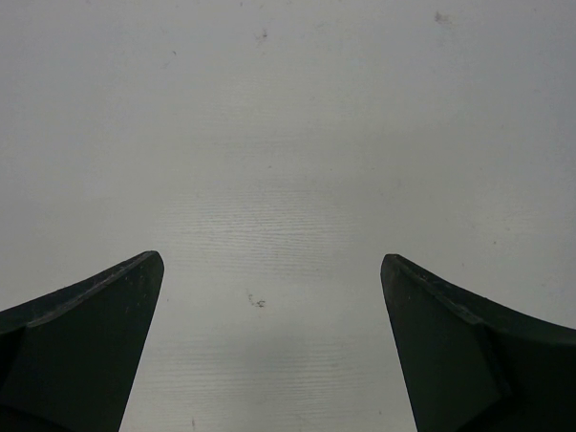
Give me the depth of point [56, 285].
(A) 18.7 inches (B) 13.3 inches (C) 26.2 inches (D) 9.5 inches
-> B
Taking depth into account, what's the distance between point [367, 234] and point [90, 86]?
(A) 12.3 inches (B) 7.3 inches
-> A
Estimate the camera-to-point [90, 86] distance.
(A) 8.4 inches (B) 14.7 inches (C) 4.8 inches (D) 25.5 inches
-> B
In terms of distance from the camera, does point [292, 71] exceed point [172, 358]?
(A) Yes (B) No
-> A
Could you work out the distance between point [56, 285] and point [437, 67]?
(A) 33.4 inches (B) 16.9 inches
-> B
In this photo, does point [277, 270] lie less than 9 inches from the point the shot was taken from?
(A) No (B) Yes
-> A
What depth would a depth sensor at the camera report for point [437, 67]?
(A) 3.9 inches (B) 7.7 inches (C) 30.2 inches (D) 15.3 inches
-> D
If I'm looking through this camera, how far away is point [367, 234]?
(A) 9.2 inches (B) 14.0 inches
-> B
